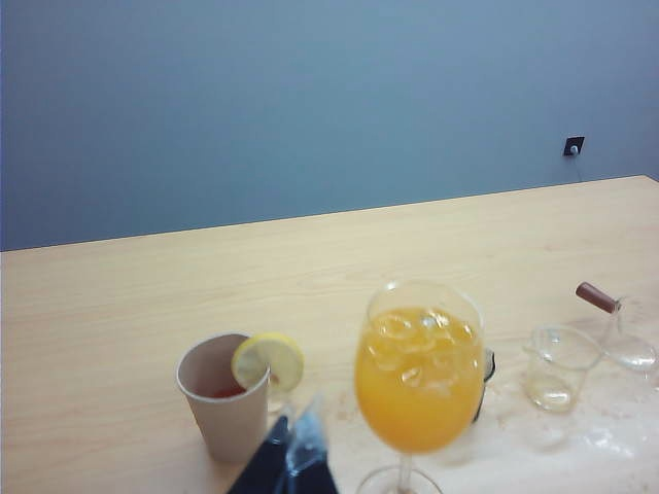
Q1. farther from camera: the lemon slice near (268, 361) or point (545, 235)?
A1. point (545, 235)

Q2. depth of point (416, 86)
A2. approximately 1840 mm

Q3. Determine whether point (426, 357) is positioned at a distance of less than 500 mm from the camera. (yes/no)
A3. yes

